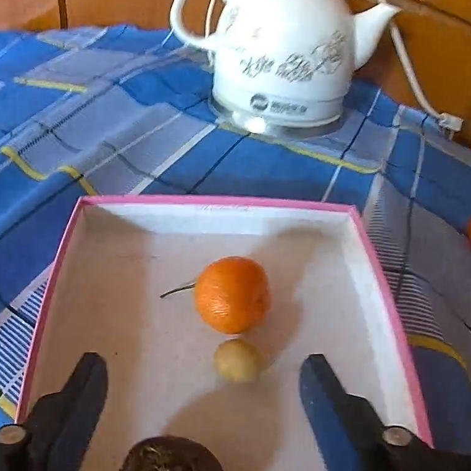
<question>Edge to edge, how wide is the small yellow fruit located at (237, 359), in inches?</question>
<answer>1.0 in</answer>
